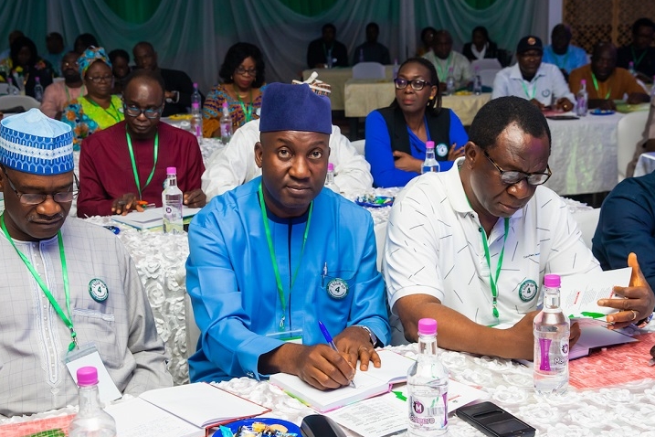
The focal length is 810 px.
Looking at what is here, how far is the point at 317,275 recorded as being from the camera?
2522 mm

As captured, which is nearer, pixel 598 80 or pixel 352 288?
pixel 352 288

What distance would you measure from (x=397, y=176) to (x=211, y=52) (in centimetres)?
902

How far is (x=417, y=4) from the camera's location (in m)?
13.8

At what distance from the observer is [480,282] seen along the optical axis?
2.54 m

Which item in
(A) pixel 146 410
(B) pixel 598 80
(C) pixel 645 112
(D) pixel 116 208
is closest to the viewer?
(A) pixel 146 410

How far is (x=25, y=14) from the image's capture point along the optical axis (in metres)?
12.7

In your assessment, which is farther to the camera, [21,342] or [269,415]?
[21,342]

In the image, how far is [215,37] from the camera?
13.4 m

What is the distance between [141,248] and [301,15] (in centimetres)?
1094

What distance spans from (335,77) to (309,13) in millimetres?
2679

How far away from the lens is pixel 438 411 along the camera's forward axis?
160 cm

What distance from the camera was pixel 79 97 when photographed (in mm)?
6233

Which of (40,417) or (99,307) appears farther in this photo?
(99,307)

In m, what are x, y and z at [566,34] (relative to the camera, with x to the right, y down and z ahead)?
(3.16, -2.43, 10.59)

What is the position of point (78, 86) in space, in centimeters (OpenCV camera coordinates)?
(-231, -122, 755)

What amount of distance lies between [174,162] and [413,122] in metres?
1.65

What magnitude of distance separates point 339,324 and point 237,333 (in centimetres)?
45

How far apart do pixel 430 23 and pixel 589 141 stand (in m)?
7.20

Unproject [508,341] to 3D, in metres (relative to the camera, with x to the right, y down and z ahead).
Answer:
(0.47, 0.32, 2.07)

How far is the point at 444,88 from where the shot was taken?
30.7ft

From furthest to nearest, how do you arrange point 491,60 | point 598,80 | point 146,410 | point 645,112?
1. point 491,60
2. point 598,80
3. point 645,112
4. point 146,410

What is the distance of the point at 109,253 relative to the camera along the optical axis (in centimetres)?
241
